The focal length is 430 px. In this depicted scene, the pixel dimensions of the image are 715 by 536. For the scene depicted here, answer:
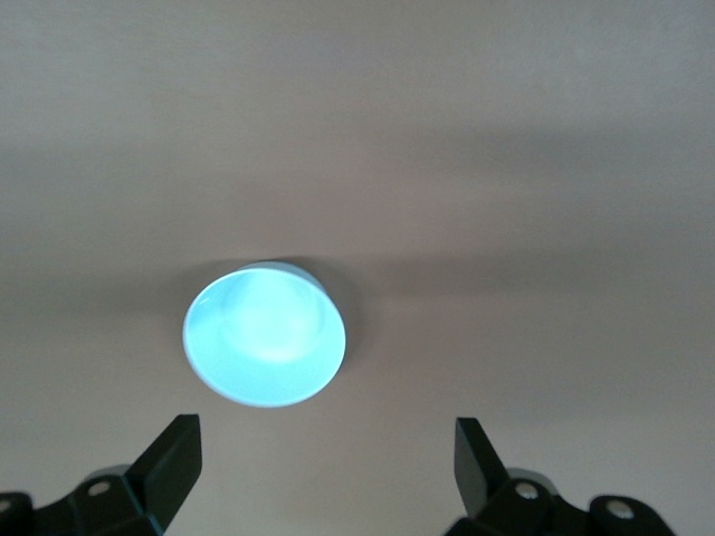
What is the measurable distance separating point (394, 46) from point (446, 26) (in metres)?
0.037

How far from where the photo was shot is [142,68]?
289mm

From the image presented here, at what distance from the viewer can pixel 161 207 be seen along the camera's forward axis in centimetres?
32.6

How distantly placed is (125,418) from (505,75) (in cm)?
43.3

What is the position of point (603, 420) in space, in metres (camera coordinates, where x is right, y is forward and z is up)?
(0.243, 0.427, -0.150)

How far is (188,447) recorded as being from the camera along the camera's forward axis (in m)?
0.139

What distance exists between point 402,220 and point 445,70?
4.36 inches

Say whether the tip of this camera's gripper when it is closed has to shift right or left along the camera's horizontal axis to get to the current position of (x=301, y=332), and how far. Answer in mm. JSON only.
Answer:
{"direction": "left", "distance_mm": 40}

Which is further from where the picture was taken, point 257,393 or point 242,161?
point 257,393

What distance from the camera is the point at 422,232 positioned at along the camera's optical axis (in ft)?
1.128

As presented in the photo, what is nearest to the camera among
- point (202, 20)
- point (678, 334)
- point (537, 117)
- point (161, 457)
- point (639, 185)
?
point (161, 457)

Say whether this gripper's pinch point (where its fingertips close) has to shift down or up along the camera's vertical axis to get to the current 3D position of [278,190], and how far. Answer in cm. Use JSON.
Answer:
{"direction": "up", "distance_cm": 12.0}

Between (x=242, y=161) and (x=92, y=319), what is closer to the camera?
(x=242, y=161)

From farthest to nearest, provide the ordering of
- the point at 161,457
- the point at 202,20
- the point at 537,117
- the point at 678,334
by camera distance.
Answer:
the point at 678,334
the point at 537,117
the point at 202,20
the point at 161,457

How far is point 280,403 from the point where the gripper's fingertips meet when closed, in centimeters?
19.7

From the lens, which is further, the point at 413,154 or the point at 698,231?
the point at 698,231

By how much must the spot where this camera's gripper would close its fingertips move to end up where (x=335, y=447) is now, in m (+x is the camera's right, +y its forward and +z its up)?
(-0.013, 0.260, -0.115)

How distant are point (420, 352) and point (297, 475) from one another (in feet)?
0.605

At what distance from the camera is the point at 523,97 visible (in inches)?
12.14

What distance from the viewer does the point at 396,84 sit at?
301 millimetres

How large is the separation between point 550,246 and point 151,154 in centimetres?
31.6

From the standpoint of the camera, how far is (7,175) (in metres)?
0.311

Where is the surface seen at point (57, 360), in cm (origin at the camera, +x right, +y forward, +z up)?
(-26.2, 37.1, -7.8)

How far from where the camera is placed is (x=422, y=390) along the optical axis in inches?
15.85

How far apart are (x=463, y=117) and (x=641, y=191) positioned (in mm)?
159

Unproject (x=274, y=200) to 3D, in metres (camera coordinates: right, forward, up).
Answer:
(-0.065, 0.328, 0.053)

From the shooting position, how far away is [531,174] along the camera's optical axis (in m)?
0.330
